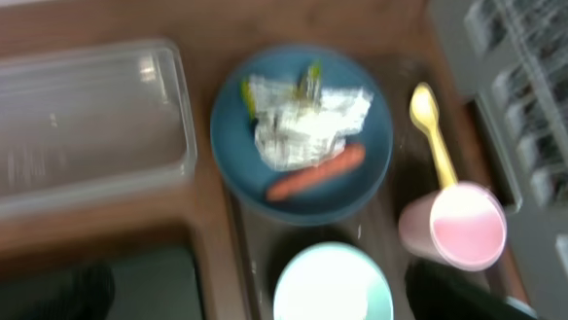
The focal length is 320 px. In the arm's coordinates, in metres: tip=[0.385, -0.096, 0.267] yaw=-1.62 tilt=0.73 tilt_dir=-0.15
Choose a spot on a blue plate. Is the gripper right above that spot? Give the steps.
Blue plate: pixel (316, 207)
Spot straight below the gripper: (235, 258)
Gap right in the image ≈ 0.085 m
Gap up in the image ≈ 0.055 m
Image right, in the arm's axes = (cos(yaw), sin(yaw)) = (cos(-1.62), sin(-1.62)) = (-0.049, -0.999)
Image up, in the arm's axes = (-sin(yaw), cos(yaw)) = (0.999, -0.049)
Move = gap right × image right + gap up × image up = 0.085 × (-0.049, -0.999) + 0.055 × (0.999, -0.049) = (0.051, -0.088) m
New position = tip + move = (0.385, -0.096) + (0.051, -0.088) = (0.436, -0.184) m
Distance to move = √(0.051² + (-0.088)²) = 0.102 m
Lined up (within 0.02 m)? 0.102 ≥ 0.02, so no
